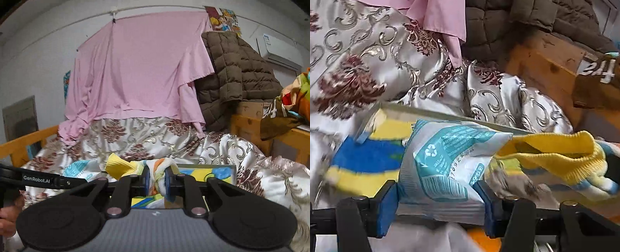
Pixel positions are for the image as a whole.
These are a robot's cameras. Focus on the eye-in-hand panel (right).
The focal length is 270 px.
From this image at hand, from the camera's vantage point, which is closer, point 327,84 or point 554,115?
point 327,84

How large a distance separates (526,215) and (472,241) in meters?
0.15

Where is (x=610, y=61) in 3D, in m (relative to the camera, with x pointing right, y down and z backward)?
(0.371, -0.159, -0.588)

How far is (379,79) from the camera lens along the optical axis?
549 millimetres

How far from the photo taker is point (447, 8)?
0.75 m

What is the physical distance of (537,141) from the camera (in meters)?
0.20

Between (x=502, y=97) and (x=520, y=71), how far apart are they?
0.19 meters

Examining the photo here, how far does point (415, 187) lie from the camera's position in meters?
0.14

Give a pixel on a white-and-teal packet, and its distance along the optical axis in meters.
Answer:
(446, 163), 0.145 meters

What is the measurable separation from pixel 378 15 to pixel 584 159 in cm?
65.0

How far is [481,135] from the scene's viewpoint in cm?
15.9

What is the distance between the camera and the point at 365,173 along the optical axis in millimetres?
362

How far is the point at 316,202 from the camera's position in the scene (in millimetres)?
297

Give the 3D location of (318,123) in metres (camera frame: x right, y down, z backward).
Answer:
(-0.262, -0.004, -0.429)

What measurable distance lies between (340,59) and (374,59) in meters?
0.09

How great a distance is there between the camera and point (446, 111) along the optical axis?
60.5cm

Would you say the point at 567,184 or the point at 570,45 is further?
the point at 570,45

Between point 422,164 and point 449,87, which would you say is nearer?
point 422,164
